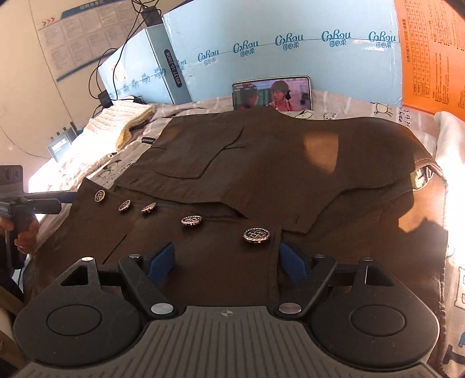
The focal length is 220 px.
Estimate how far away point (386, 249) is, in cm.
12.3
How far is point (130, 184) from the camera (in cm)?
29.4
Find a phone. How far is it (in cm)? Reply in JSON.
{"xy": [289, 93], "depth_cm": 35.9}
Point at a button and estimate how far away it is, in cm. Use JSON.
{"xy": [254, 235], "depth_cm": 14.8}
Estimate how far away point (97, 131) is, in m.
0.547
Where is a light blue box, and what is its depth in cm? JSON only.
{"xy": [149, 72], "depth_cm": 51.7}
